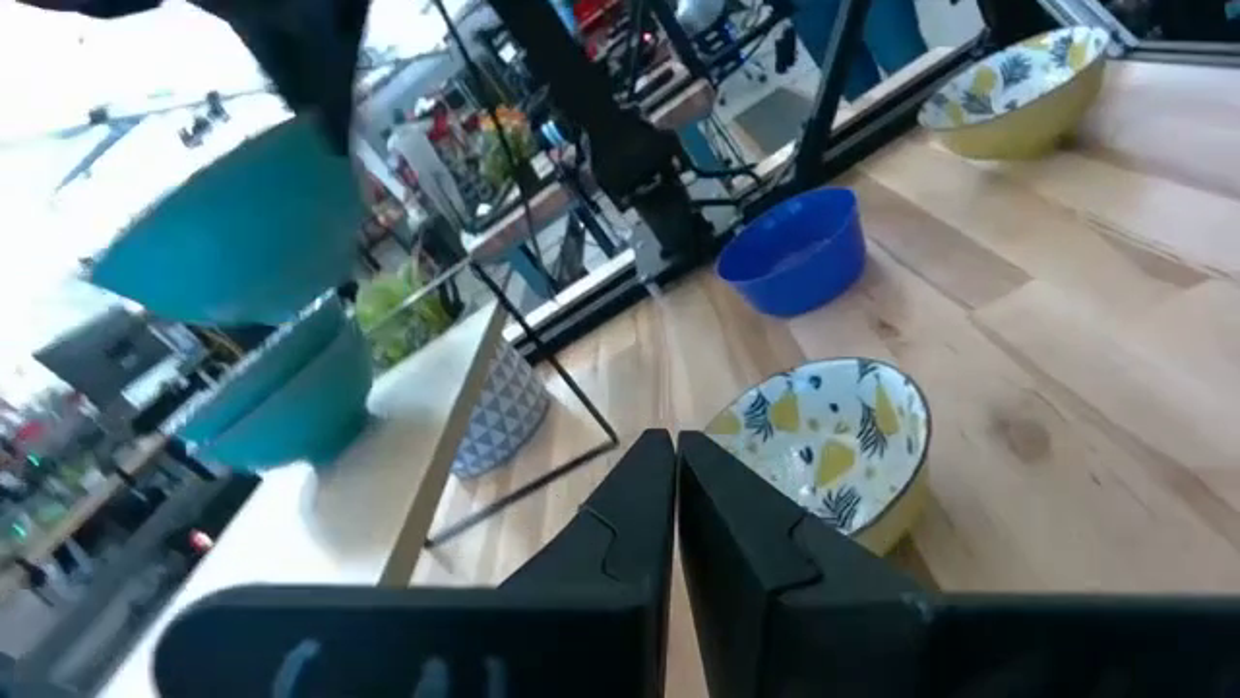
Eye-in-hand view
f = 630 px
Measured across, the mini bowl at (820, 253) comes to 9.7 cm.
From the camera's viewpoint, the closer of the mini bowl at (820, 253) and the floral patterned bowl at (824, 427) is the floral patterned bowl.
